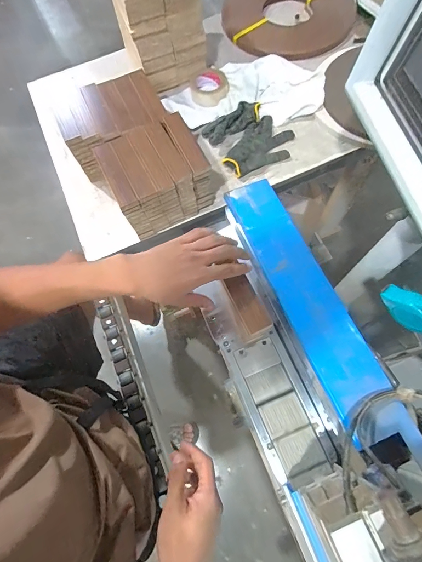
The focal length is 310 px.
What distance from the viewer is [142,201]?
0.630 meters

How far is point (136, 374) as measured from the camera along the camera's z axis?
637mm

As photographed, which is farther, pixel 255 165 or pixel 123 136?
pixel 255 165

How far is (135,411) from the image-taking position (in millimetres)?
602

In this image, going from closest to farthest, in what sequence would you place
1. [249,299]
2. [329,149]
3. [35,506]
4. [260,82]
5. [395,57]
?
[35,506] → [395,57] → [249,299] → [329,149] → [260,82]

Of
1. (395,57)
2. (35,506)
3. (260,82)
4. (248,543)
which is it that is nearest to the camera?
(35,506)

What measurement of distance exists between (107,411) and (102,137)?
0.569 meters

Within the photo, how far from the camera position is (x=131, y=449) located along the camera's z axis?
1.616 ft

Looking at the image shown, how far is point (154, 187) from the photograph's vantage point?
624mm

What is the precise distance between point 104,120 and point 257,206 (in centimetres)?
40.4

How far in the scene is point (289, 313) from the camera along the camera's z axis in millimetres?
571

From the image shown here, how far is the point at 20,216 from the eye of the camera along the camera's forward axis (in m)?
2.090

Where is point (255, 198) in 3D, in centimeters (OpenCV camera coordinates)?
(9.1, -17.1, 64.2)

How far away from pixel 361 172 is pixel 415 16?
2.389 ft

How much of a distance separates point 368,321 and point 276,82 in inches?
43.81

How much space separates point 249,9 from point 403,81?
2.989 ft

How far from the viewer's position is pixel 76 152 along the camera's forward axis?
71.7 cm

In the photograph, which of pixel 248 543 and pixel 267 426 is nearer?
pixel 267 426

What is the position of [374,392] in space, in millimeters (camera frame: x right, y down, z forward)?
(258, 176, 491)

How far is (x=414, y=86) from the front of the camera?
1.298 feet

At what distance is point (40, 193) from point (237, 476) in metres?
2.065

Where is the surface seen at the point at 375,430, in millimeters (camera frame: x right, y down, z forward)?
(248, 227, 469)

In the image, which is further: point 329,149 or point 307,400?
point 329,149
